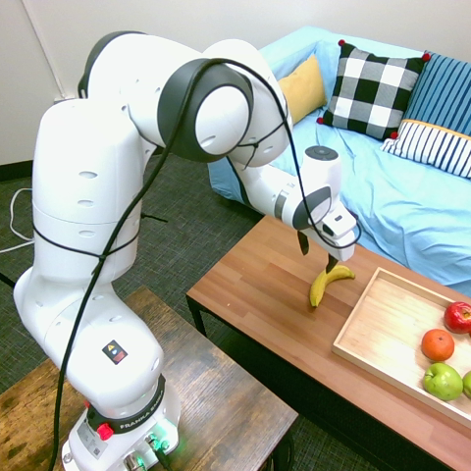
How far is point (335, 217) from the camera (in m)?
0.874
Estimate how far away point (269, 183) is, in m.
0.798
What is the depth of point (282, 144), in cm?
58.9
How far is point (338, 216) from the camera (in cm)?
87.6
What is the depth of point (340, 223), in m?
0.868
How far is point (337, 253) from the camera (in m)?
0.919
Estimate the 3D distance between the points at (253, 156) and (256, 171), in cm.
19.5
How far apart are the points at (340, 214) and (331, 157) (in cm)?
14.8
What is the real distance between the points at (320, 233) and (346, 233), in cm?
7.3
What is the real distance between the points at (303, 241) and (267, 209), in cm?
25.4
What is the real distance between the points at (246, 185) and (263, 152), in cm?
22.9
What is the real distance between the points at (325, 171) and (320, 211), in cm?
8.0
